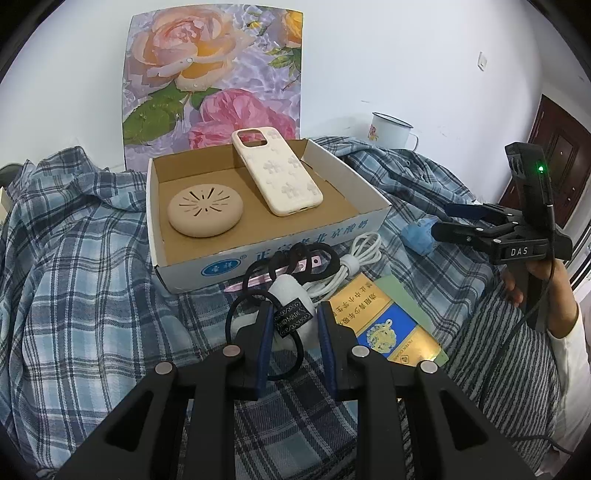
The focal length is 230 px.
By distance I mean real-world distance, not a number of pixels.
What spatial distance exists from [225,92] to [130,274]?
0.962 feet

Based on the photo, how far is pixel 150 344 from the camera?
128 millimetres

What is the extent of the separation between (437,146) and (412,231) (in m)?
0.801

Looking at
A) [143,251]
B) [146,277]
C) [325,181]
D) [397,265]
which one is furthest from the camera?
[325,181]

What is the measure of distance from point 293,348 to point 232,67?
381 millimetres

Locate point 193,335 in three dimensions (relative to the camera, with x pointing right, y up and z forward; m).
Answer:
(-0.073, -0.062, 0.143)

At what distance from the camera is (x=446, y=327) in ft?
0.565

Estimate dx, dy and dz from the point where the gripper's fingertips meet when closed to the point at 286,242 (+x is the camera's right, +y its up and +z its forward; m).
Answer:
(-0.007, 0.040, 0.051)

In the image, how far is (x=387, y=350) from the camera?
0.126 m

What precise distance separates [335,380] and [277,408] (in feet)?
0.260

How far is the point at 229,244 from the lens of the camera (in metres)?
0.209

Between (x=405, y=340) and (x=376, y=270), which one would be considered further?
(x=376, y=270)

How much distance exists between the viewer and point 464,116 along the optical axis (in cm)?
69.6

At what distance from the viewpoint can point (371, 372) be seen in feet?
0.215

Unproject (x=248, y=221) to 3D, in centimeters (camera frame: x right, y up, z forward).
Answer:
(-5.0, 2.9, 23.6)

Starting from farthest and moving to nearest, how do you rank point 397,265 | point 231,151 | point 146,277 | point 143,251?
point 231,151, point 397,265, point 143,251, point 146,277

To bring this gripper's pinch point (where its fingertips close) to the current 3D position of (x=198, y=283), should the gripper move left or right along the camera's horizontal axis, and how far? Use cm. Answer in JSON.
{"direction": "left", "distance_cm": 7.5}

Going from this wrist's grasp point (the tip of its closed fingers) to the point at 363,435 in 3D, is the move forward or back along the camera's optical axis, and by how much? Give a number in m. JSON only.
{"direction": "back", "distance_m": 0.087}

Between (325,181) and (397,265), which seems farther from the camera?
(325,181)

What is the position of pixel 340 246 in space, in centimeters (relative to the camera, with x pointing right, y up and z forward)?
(4.7, 0.2, 23.3)

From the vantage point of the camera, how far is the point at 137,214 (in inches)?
8.63

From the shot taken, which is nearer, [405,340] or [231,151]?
[405,340]

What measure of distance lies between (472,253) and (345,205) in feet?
0.658

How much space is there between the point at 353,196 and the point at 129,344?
0.960ft

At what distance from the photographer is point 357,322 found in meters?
0.141

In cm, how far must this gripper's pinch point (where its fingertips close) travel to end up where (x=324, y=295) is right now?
4.7

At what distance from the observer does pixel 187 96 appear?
0.257 metres
